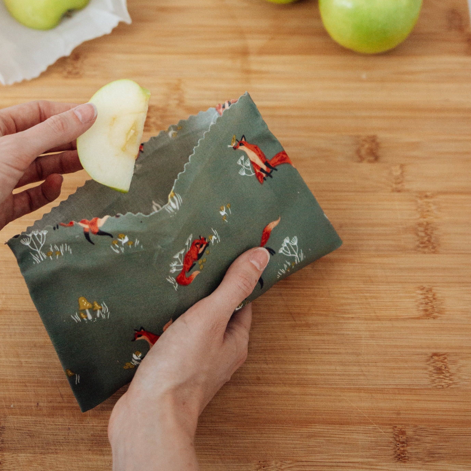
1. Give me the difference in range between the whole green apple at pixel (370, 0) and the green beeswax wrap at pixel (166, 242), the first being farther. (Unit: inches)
3.2
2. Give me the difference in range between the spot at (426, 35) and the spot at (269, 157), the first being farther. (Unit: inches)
3.6
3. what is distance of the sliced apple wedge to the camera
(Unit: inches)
18.1
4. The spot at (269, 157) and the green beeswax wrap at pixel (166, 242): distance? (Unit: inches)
3.5
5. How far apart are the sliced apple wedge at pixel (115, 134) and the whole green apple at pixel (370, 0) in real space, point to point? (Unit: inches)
8.0
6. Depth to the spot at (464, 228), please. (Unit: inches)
19.9
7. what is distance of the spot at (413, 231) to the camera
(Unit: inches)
19.9
